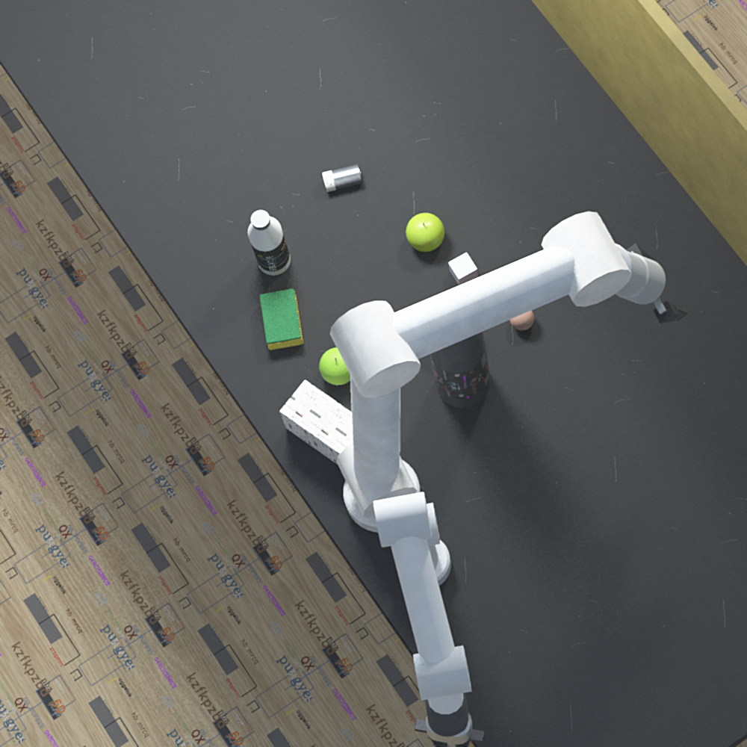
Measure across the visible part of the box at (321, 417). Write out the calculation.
Actual span ≈ 8.3 cm
Edges: (305, 441), (334, 400)
Span in pixels = √((334 − 305)² + (441 − 400)²) = 50 px
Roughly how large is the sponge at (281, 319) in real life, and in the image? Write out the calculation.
Actual span ≈ 9.5 cm
Edges: (277, 291), (285, 346)
Span in pixels = √((285 − 277)² + (346 − 291)²) = 56 px
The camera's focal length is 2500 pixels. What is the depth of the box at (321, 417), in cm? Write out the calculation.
Depth = focal length × actual span ÷ span in pixels = 2500 × 8.3 ÷ 50 = 415.0 cm
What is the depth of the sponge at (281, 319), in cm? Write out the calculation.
Depth = focal length × actual span ÷ span in pixels = 2500 × 9.5 ÷ 56 = 424.1 cm
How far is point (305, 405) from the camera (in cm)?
399.2
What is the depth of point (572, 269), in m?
3.515
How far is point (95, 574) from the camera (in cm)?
490.0
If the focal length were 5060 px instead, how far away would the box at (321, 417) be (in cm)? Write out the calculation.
Depth = focal length × actual span ÷ span in pixels = 5060 × 8.3 ÷ 50 = 840.0 cm
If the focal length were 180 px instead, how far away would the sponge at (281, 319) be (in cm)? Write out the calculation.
Depth = focal length × actual span ÷ span in pixels = 180 × 9.5 ÷ 56 = 30.5 cm
